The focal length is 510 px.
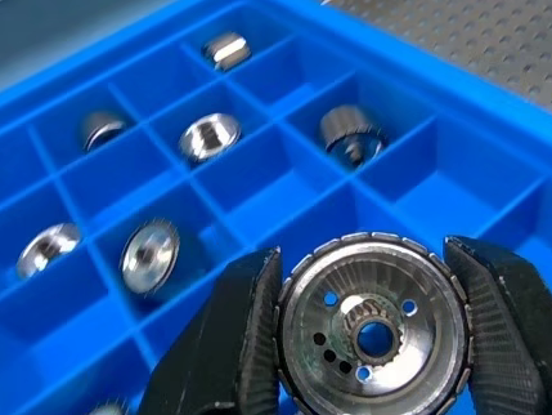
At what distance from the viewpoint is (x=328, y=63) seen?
0.898 ft

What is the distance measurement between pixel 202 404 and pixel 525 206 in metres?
0.163

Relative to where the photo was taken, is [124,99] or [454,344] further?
[124,99]

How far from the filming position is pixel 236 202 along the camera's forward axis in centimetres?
26.1

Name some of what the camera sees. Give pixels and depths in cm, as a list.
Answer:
- roller (373, 338): 9.5 cm

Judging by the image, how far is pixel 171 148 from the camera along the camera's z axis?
28.1cm

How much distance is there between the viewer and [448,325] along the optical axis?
3.55 inches

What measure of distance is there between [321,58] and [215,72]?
2.39 inches

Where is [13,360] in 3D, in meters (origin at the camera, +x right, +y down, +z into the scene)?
(-0.106, 0.062, 0.214)

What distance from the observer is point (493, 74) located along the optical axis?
0.308 meters

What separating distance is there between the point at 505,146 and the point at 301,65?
14.3 cm

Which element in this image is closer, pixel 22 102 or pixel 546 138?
pixel 546 138

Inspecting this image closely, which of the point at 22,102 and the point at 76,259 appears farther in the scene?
the point at 22,102

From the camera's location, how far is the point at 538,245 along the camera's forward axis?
204 millimetres

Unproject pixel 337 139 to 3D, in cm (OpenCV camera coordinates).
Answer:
(3.0, -3.2, 24.1)

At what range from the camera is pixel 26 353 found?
0.228m

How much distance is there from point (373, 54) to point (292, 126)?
53mm

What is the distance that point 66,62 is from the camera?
0.935 ft
